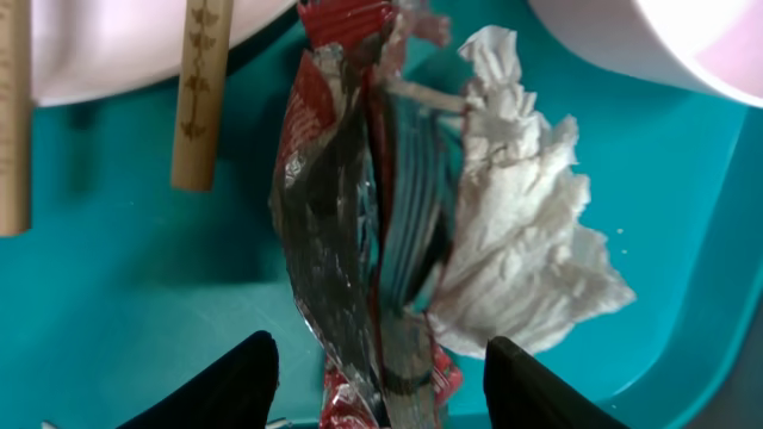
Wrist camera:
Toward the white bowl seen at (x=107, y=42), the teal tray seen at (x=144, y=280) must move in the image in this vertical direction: up.
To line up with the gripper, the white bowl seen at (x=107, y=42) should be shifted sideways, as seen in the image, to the right.
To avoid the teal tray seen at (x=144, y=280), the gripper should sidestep right.
